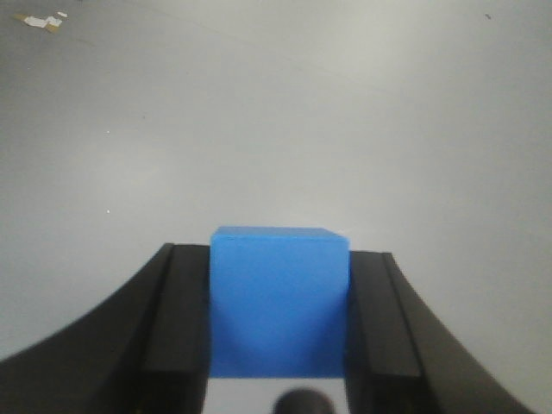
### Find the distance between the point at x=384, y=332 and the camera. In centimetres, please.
About 8 centimetres

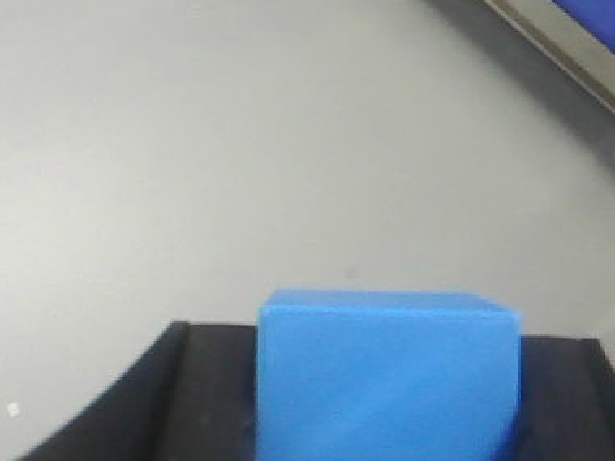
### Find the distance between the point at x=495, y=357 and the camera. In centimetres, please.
About 11 centimetres

